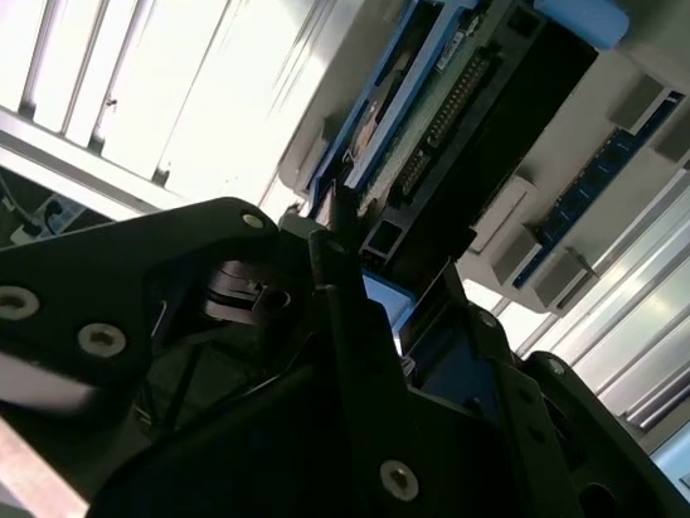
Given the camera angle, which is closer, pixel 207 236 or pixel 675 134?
pixel 207 236

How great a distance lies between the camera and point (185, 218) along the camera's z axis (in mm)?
102

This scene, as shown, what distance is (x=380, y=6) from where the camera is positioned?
0.26 meters

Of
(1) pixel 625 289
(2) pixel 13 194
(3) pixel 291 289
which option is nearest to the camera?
(3) pixel 291 289

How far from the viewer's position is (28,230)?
1200 millimetres

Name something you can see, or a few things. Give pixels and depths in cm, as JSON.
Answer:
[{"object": "disk", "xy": [453, 131], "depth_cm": 12.1}]

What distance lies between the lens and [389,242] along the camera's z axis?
0.426 feet

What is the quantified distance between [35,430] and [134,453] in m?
0.01

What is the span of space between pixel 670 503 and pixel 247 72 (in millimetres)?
262

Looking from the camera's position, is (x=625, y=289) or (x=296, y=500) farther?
(x=625, y=289)

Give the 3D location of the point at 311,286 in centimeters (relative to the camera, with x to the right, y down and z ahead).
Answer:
(-0.8, 0.6, 11.5)

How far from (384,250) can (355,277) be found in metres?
0.02

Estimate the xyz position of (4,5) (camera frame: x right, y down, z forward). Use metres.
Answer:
(-0.176, -0.131, 0.258)

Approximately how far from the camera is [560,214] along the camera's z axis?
0.29 meters

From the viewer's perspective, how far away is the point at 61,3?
0.26 meters

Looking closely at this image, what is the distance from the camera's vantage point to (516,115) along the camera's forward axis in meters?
0.12

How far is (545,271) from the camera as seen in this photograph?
0.32 m

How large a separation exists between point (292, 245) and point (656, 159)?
10.43 inches
